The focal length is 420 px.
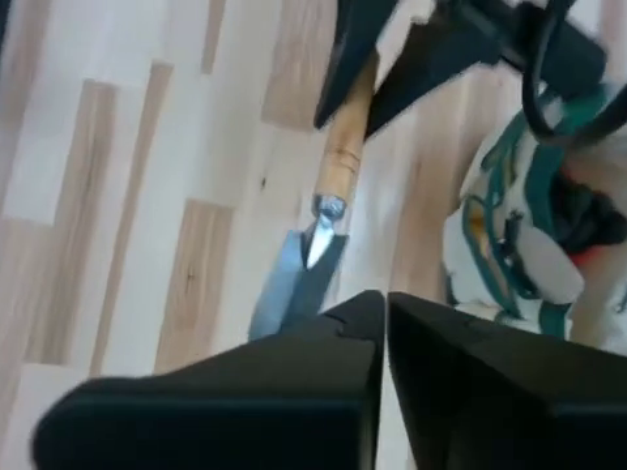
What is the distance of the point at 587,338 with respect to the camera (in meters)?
0.285

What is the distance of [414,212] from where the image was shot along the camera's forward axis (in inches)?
14.60

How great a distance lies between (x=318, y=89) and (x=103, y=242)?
206 millimetres

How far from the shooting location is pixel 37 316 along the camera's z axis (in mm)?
320

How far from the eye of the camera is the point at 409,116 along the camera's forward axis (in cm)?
37.1

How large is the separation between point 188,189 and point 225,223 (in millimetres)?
38

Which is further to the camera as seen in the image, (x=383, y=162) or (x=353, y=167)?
(x=383, y=162)

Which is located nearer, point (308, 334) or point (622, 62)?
point (308, 334)

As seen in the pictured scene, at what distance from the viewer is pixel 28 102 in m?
0.321

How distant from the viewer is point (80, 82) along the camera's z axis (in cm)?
32.7

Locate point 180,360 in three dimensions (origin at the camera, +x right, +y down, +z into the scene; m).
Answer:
(-0.102, 0.097, 0.336)

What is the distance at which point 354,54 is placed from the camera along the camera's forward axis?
0.623 ft

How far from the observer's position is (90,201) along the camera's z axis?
0.327 m

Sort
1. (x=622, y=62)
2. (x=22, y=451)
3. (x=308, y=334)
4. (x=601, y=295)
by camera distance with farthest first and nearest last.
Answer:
1. (x=622, y=62)
2. (x=22, y=451)
3. (x=601, y=295)
4. (x=308, y=334)

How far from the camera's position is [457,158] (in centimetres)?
37.9

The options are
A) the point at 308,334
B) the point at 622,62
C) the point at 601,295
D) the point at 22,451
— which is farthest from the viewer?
the point at 622,62

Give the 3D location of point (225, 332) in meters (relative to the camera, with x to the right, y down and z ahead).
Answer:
(-0.069, 0.077, 0.342)

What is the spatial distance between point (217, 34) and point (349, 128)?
202 millimetres

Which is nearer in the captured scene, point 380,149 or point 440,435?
point 440,435

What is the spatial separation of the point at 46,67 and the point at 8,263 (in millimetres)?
144

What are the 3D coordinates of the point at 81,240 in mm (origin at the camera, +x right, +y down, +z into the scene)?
(-170, 4, 326)

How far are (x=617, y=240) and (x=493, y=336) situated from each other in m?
0.264

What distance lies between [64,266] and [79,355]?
2.60 inches
